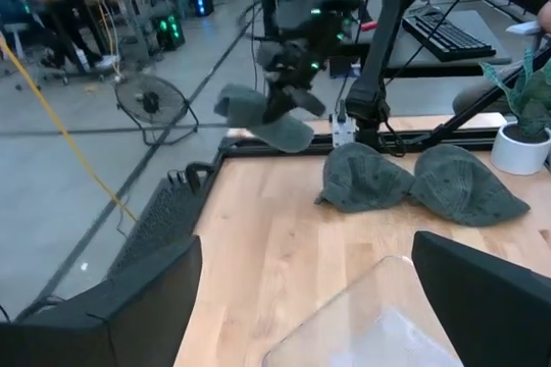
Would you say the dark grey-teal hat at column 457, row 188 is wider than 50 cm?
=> no
